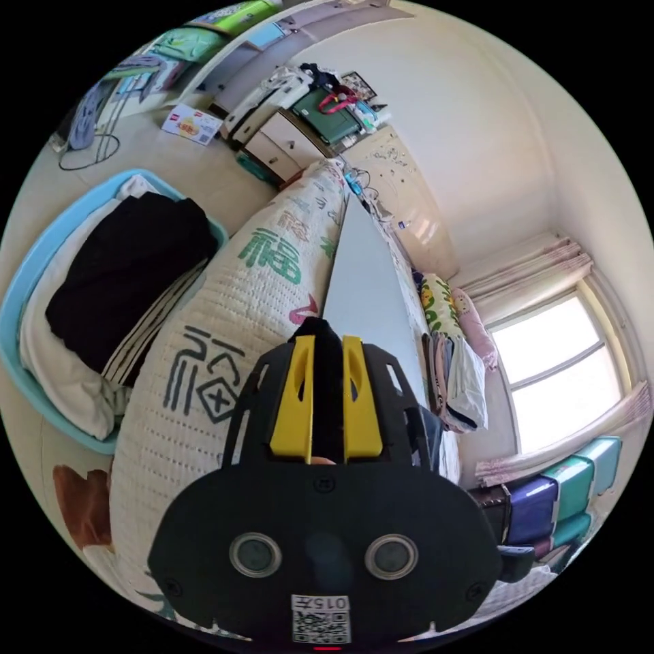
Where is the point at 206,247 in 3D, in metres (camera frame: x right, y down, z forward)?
(-0.261, -0.180, 0.328)

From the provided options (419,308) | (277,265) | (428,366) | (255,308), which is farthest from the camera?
(419,308)

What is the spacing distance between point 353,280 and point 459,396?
0.56m

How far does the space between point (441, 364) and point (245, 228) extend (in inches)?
30.02

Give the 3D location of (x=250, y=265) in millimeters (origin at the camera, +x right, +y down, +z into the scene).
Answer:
(-86, -73, 188)

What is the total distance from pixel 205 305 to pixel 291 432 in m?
0.14

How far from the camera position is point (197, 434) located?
0.10 m

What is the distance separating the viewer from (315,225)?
360mm

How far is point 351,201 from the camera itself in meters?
0.74

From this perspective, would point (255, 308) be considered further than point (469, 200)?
No

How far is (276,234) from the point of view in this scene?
0.814 feet

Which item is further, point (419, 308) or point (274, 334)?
point (419, 308)

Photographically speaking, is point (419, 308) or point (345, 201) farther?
point (419, 308)

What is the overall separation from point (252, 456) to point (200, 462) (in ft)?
0.24

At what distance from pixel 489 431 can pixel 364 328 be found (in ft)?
5.47

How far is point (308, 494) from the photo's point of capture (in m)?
0.04

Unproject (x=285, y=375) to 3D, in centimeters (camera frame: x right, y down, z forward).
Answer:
(-2.1, 2.0, 8.9)

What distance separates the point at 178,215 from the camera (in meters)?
0.26

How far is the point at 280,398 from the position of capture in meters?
0.08

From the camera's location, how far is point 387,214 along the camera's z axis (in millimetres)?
1223

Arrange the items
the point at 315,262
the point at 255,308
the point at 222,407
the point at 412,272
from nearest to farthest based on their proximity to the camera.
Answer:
the point at 222,407 → the point at 255,308 → the point at 315,262 → the point at 412,272

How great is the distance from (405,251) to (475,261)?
39.24 inches

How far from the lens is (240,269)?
17.8 cm
